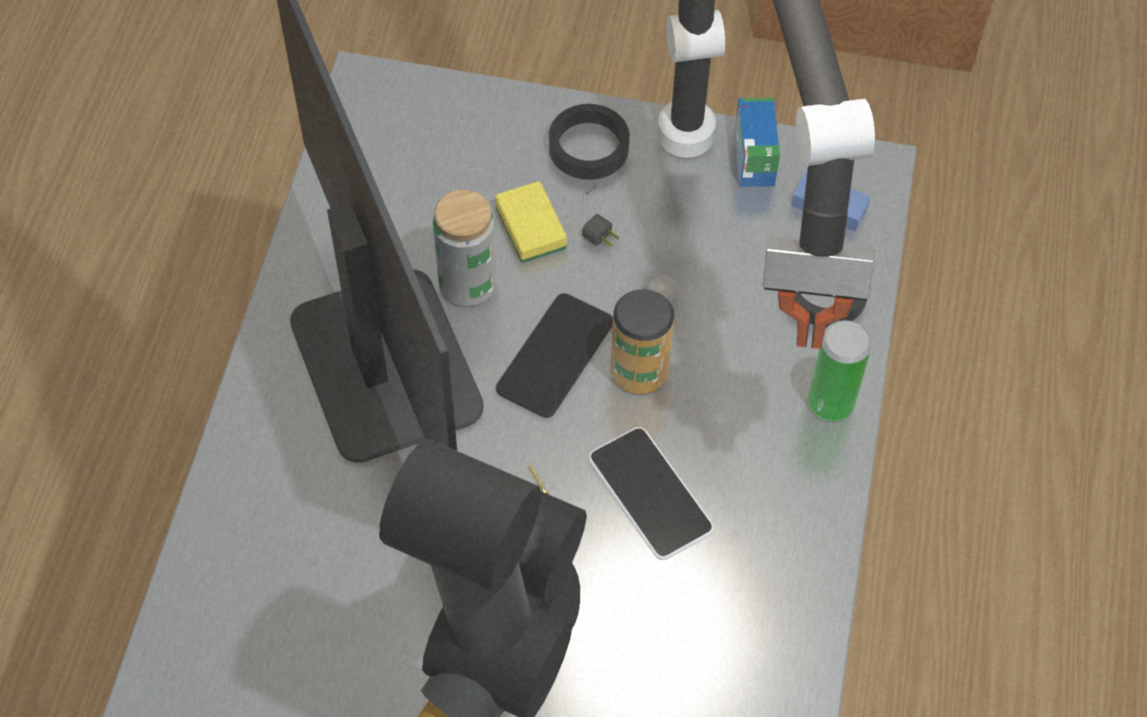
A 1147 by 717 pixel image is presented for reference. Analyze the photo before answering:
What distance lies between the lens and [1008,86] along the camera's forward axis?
3508mm

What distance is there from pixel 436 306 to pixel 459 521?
63.9 cm

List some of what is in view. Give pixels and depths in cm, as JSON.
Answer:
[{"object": "plug", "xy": [599, 230], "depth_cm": 215.8}, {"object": "phone", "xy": [651, 494], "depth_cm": 199.6}]

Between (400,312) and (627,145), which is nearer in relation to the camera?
(400,312)

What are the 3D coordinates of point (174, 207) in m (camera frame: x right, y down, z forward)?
(-0.725, -0.274, 3.344)

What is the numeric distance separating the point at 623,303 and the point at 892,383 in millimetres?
1281

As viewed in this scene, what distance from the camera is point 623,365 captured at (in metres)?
2.025

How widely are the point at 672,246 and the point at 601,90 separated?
4.502 feet

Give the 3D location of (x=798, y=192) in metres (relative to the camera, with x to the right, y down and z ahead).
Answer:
(0.268, -0.198, 2.190)

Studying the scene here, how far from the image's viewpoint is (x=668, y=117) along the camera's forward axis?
223.1 cm

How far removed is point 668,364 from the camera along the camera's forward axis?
2.053 m

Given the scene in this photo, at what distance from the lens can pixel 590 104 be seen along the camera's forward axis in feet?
7.397

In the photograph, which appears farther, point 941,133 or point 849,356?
point 941,133

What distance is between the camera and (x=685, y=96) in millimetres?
2164

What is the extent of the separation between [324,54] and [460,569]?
2.179 metres

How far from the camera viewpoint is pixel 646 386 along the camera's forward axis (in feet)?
6.733

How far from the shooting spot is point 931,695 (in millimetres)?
2872
